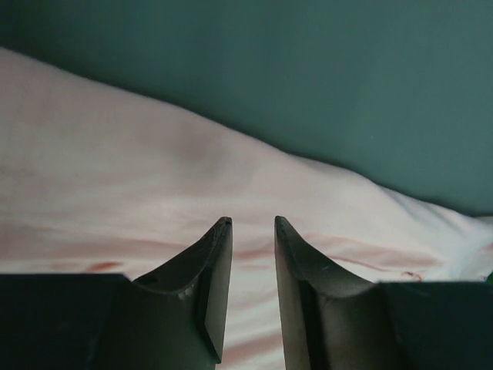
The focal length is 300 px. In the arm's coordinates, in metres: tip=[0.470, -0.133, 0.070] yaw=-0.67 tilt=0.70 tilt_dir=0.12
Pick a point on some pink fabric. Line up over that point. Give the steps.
Pink fabric: at (117, 177)
Going straight down, the gripper lands at: (218, 194)
Gap right in the image ≈ -0.054 m
Gap up in the image ≈ 0.021 m
Image right, in the arm's axes = (cos(yaw), sin(yaw)) = (cos(-0.67), sin(-0.67)) = (0.784, -0.621)
Image up, in the arm's axes = (-sin(yaw), cos(yaw)) = (0.621, 0.784)
Move = gap right · image right + gap up · image up = -0.054 · (0.784, -0.621) + 0.021 · (0.621, 0.784) = (-0.029, 0.050) m
Goal = tip + move = (0.470, -0.133) + (-0.029, 0.050) = (0.441, -0.083) m
Length of the move = √((-0.029)² + 0.050²) = 0.058 m
Lined up before moving (within 0.02 m)? 0.058 ≥ 0.02, so no
